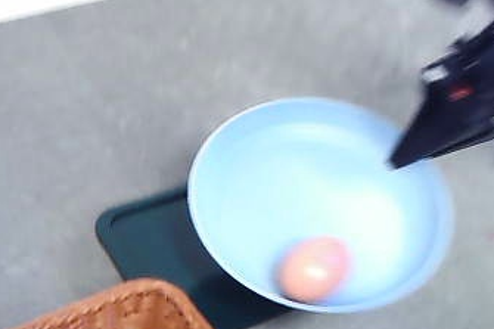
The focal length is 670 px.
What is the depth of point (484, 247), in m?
0.649
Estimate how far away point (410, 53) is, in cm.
85.8
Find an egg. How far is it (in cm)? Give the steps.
Location: (317, 264)
Opposite edges: (292, 247), (335, 290)
Size in the image = √((335 − 292)² + (290 − 247)²) = 61 px
Physical size ≈ 5.1 cm
Distance = focal length × physical size ÷ size in the image = 670 × 5.1 ÷ 61 = 56.0 cm
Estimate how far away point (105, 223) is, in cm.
61.1
